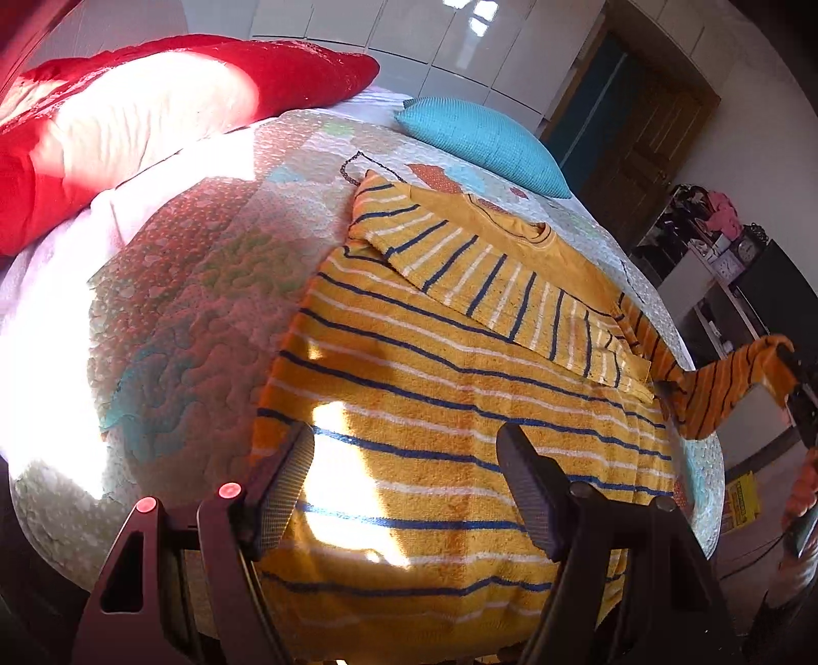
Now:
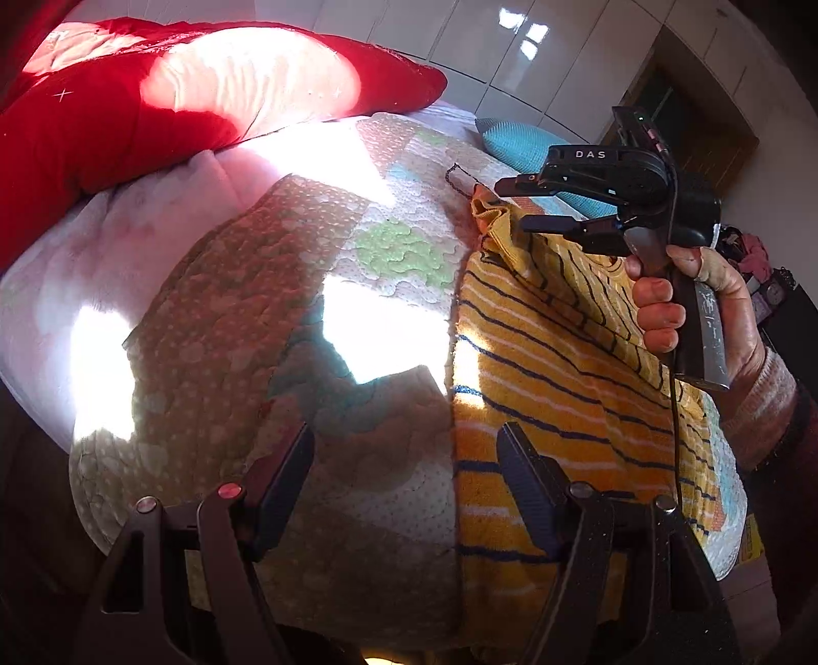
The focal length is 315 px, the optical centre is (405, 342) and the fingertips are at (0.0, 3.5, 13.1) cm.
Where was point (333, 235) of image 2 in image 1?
[185, 262]
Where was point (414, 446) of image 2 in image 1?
[210, 470]
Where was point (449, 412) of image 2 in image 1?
[248, 437]
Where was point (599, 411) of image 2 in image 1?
[471, 419]
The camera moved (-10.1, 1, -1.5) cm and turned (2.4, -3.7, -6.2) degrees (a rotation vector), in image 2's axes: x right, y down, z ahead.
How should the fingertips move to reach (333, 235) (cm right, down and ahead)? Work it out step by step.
Same point in image 1: (185, 262)
Lens distortion: too large to triangulate
Depth ≈ 23.3 cm
Right of the camera ≈ -5.7 cm
Down from the camera ≈ -8.4 cm
From the fingertips = (right, down, depth) - fingertips = (-5.7, -8.4, 23.3) - (0.0, 3.5, 13.1) = (-5.7, -11.9, 10.2) cm
Is that point where the fingertips would close? no
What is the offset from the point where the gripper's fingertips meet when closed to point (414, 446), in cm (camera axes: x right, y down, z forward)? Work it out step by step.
Same point in image 1: (210, 470)
Lens distortion: too large to triangulate
Depth ≈ 14.5 cm
Right of the camera ≈ 0.4 cm
Down from the camera ≈ 5.0 cm
From the fingertips = (right, down, depth) - fingertips = (0.4, 5.0, 14.5) - (0.0, 3.5, 13.1) = (0.4, 1.5, 1.4) cm
Is that point where the fingertips would close? no
